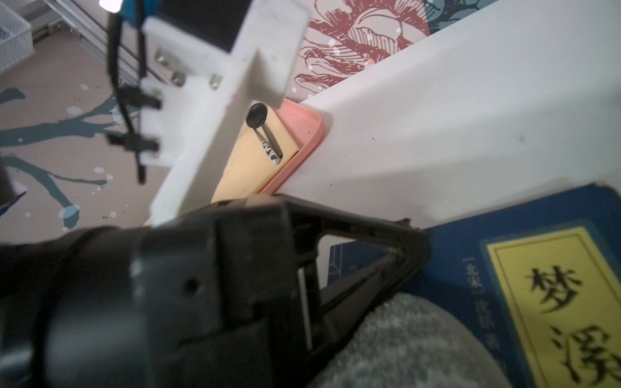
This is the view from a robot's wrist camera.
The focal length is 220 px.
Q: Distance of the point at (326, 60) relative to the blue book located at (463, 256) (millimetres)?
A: Measured in 3D, the distance from the blue book located at (463, 256) to the point at (326, 60) is 313 mm.
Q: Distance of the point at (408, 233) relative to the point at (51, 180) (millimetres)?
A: Measured in 3D, the distance from the point at (51, 180) to the point at (408, 233) is 657 mm.
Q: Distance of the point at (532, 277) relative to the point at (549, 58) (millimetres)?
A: Measured in 3D, the distance from the point at (549, 58) to the point at (532, 277) is 138 mm.
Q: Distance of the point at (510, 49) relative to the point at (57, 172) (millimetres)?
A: Measured in 3D, the distance from the point at (57, 172) to the point at (510, 49) is 714 mm.
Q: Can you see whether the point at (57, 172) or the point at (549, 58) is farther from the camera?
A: Comparing the point at (57, 172) with the point at (549, 58), the object at greater depth is the point at (57, 172).
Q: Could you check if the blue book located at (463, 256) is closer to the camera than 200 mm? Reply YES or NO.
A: YES
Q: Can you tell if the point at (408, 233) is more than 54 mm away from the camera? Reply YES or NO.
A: YES
